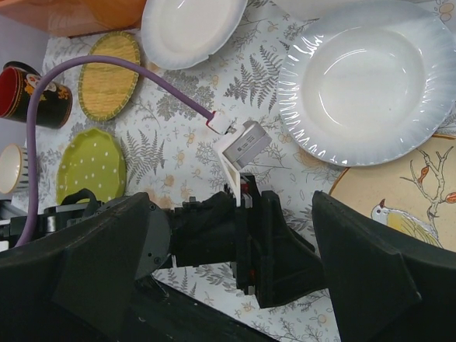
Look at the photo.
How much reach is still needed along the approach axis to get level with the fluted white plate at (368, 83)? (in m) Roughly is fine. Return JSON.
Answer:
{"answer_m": 0.20}
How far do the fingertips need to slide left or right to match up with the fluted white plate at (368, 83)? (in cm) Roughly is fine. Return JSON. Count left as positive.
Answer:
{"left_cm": -15}
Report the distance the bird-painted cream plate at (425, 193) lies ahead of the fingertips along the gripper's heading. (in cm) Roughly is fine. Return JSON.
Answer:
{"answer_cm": 9}
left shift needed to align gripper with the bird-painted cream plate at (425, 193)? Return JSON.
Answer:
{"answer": false}
